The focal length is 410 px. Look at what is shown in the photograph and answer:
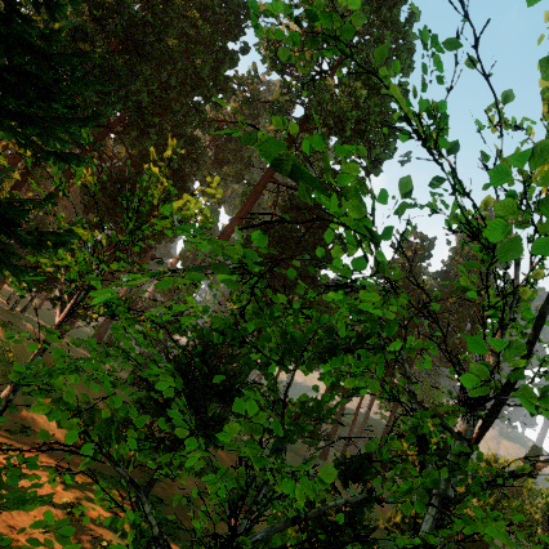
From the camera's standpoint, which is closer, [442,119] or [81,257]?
[442,119]

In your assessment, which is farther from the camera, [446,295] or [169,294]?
[169,294]

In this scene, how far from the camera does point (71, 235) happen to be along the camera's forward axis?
332 inches

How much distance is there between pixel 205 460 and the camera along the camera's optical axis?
90.1ft

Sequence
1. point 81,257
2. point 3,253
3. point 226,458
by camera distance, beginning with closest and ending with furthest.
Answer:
point 3,253
point 81,257
point 226,458

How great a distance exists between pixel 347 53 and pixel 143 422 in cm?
570

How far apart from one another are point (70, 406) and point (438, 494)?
568 cm

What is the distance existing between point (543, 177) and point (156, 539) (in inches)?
228

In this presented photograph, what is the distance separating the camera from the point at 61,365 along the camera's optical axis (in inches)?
159

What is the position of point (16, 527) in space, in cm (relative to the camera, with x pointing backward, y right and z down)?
(-1177, -705, 702)

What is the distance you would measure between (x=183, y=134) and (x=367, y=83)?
17.2 metres

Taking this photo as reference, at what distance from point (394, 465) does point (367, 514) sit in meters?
34.0

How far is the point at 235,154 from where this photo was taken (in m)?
58.6

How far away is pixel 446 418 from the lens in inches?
201

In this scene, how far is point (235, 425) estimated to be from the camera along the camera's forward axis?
9.87 ft

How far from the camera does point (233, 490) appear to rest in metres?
25.0

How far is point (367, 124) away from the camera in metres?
36.6

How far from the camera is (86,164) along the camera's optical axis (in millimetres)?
9677

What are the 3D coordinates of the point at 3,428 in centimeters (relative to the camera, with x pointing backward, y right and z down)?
(-1886, -1165, 676)

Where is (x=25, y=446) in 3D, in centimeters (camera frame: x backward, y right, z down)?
(-1793, -1025, 723)

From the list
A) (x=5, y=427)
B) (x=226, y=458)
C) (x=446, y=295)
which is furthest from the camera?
(x=446, y=295)

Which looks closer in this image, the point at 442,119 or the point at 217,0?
the point at 442,119

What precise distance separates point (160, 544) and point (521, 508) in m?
33.5
